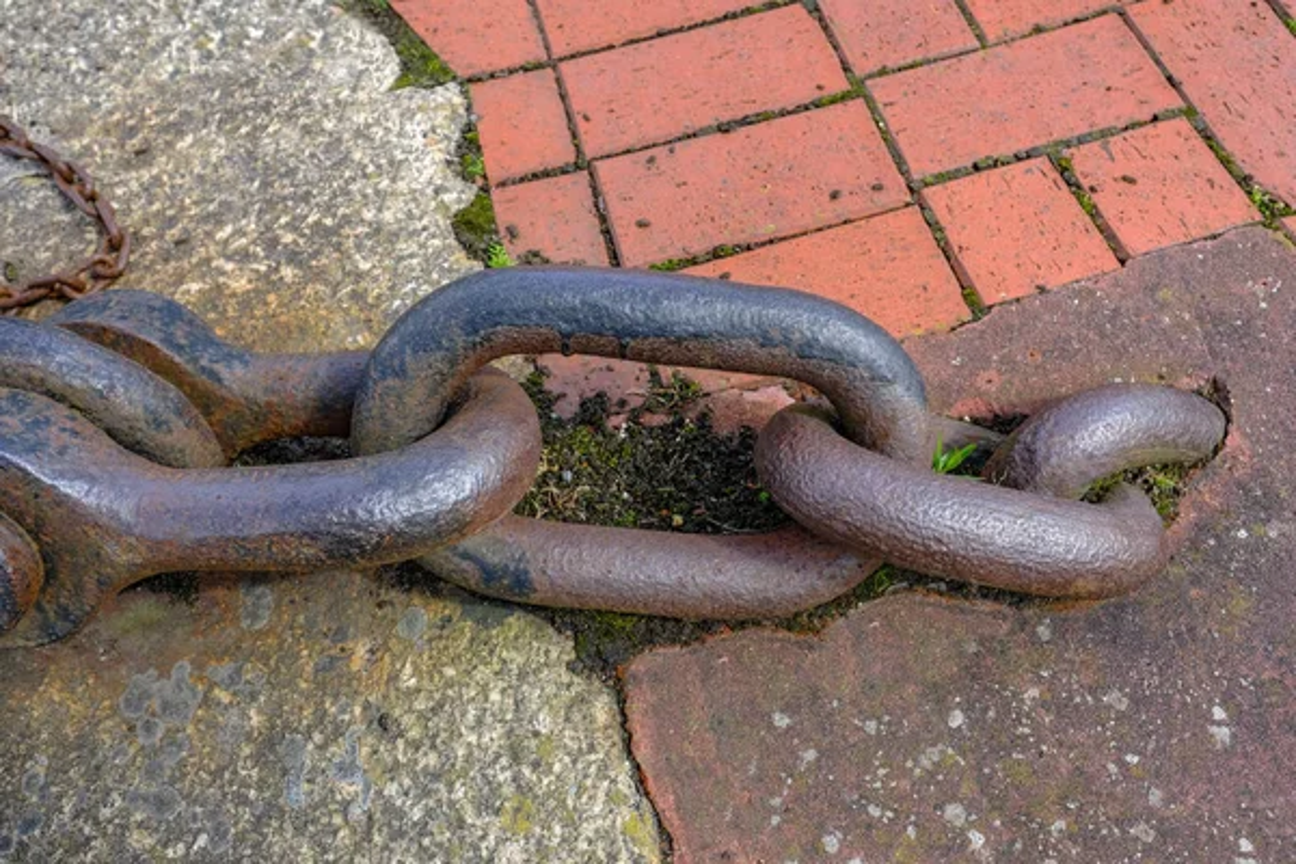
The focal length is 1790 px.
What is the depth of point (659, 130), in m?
1.284
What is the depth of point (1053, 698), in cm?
108.1
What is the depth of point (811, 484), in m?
0.991
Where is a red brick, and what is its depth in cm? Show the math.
Pixel: (748, 184)
Edge pixels: (610, 212), (888, 156)
Span in pixels = √((888 − 610)² + (212 − 156)²) = 284 px
Physical span ≈ 20.0 cm
Depth = focal length × physical span / span in pixels = 1790 × 20.0 / 284 = 126.1 cm
